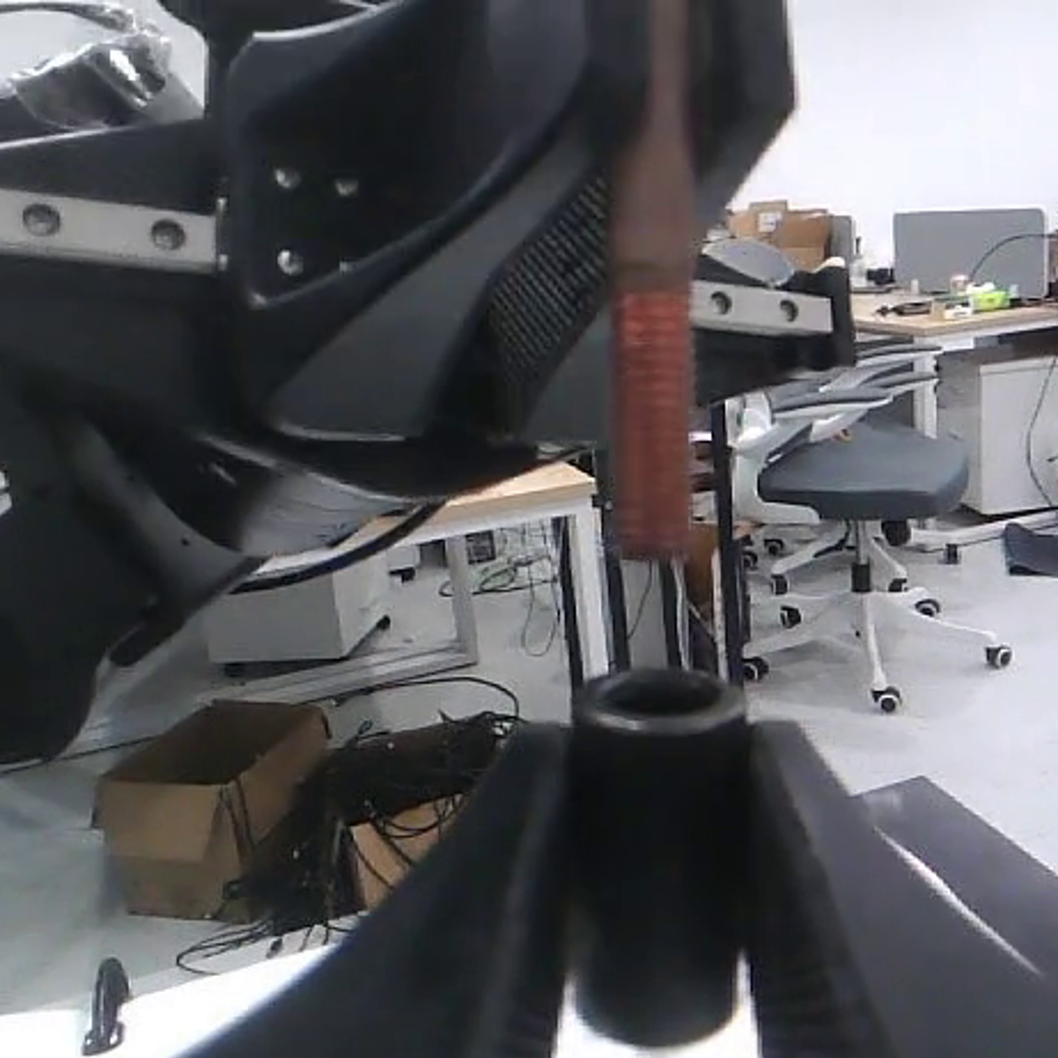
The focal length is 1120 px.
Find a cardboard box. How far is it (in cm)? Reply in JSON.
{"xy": [189, 808], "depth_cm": 198.7}
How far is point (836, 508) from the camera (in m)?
2.636
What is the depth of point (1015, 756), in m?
2.336
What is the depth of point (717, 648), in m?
2.686
